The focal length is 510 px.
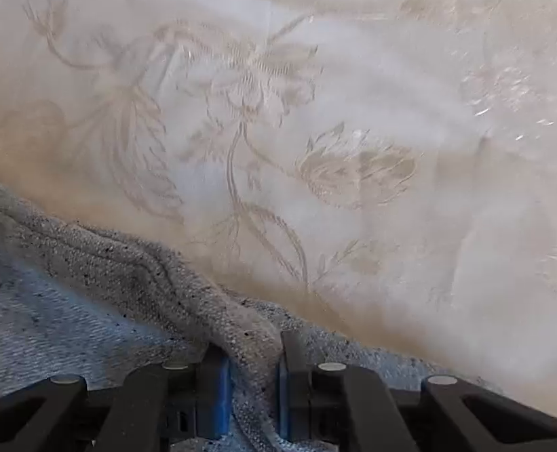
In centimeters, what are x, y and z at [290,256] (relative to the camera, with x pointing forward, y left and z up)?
(22.6, -0.5, -1.3)

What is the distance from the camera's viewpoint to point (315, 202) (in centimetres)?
24.0

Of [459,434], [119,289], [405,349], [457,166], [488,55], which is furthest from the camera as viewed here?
[488,55]

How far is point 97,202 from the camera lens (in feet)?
0.741

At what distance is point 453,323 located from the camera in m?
0.220

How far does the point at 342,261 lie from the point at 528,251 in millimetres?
103

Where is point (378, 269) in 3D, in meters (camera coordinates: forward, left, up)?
(0.228, -0.045, -0.020)

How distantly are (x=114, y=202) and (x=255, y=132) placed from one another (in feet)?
0.258

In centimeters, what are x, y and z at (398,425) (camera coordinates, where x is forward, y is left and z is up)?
(7.9, -2.0, -3.3)

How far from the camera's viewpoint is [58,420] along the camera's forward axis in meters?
0.078

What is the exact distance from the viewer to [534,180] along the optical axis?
0.872 feet

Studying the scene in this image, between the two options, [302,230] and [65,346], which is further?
[302,230]

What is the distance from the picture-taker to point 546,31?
34.2 centimetres

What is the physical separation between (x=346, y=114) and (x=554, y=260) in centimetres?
13.8

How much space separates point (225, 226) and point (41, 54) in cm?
15.5

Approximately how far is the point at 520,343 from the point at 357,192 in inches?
4.29

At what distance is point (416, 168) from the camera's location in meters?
0.257

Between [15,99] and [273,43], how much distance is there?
0.151m

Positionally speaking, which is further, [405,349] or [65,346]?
[405,349]

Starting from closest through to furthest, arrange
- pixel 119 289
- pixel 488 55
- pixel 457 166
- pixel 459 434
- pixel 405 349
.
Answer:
pixel 459 434 → pixel 119 289 → pixel 405 349 → pixel 457 166 → pixel 488 55

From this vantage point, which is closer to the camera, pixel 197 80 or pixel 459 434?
pixel 459 434

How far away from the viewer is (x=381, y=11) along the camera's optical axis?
0.316 m

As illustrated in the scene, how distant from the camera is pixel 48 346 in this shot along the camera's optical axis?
0.172 meters
